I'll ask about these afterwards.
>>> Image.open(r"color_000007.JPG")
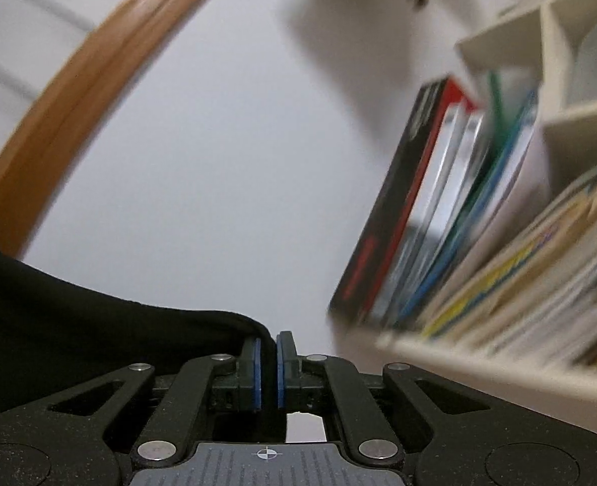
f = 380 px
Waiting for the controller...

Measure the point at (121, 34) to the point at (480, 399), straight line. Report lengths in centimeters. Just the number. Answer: 48.8
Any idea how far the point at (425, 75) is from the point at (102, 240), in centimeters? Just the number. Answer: 58.3
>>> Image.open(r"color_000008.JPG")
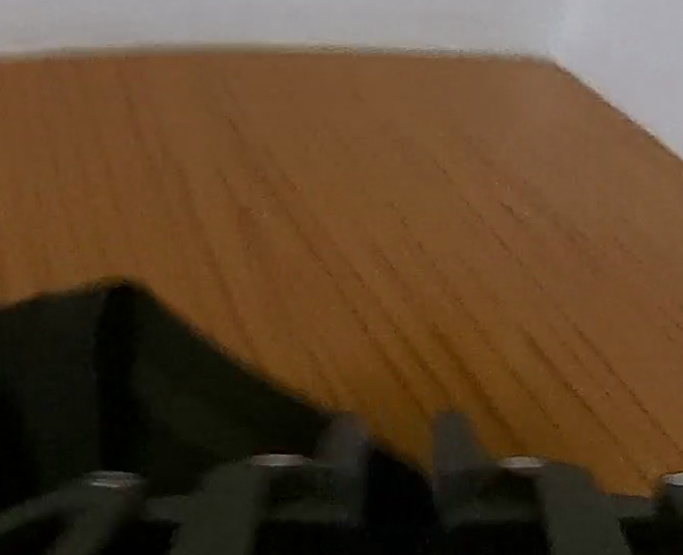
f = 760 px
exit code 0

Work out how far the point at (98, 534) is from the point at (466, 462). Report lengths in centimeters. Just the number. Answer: 5.3
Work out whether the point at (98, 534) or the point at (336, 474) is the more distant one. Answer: point at (336, 474)
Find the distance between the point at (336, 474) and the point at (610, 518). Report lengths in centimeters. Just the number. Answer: 3.9
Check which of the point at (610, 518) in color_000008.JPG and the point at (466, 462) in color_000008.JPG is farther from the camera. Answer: point at (466, 462) in color_000008.JPG
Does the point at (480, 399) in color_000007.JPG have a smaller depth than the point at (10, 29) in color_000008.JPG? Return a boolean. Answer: True
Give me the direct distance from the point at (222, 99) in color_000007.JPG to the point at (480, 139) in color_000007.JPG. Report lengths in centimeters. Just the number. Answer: 32.6
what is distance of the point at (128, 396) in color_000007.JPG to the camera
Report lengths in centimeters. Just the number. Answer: 7.0
